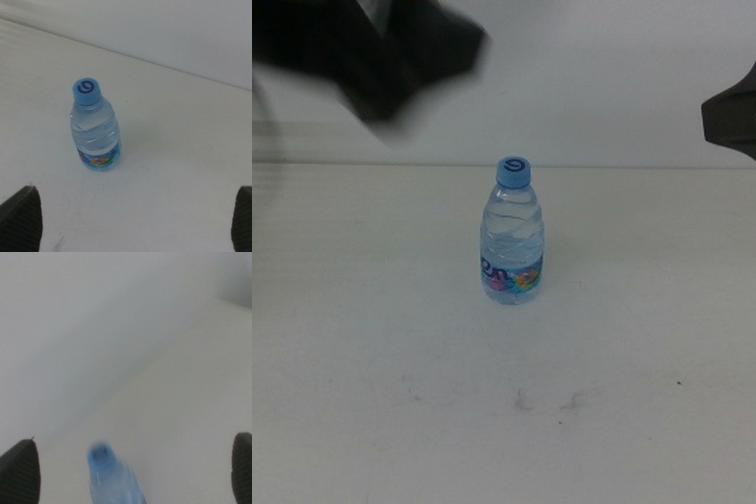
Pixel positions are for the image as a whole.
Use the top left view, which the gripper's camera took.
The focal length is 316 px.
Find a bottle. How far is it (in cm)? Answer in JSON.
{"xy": [93, 126], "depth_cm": 39.3}
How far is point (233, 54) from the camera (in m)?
0.52
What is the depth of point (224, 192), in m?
0.45
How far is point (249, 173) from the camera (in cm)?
46.7
